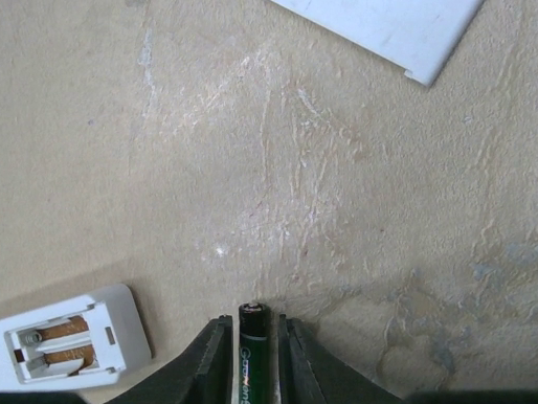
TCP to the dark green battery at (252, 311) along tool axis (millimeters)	6
